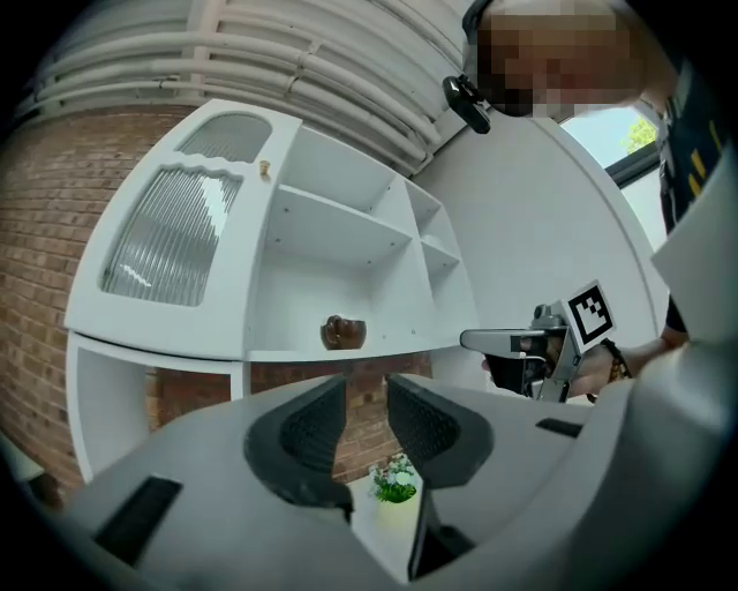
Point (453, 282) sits 68 cm from the camera.
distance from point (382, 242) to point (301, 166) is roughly 42 cm
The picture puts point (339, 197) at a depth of 69 cm.
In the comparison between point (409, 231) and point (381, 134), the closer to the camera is point (409, 231).
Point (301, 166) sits 53 cm from the camera.
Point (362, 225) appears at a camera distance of 44 cm.
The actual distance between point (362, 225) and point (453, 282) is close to 46 cm.
